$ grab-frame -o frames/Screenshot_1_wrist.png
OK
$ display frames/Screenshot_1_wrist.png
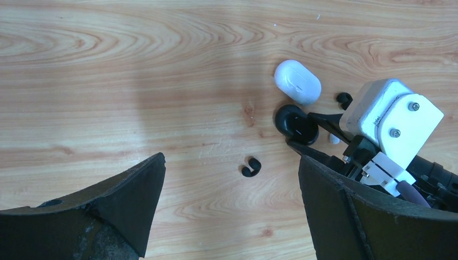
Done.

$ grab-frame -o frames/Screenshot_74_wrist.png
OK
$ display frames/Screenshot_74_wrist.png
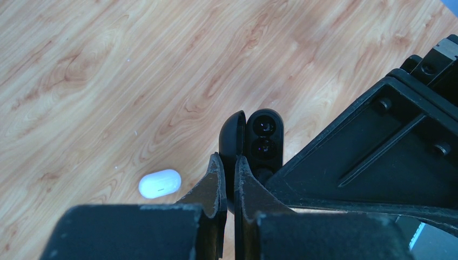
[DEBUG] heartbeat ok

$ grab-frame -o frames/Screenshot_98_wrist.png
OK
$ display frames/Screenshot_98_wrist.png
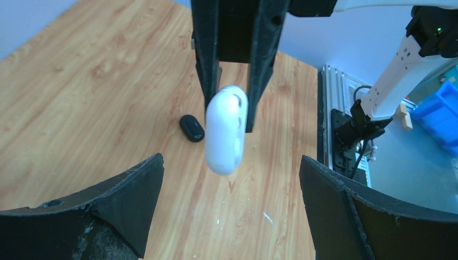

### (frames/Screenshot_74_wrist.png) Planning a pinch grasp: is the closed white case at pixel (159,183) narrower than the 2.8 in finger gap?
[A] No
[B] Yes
B

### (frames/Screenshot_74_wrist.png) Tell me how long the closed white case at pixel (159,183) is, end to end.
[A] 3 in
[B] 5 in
A

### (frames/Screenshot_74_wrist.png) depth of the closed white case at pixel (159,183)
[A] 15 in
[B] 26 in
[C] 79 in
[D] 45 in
A

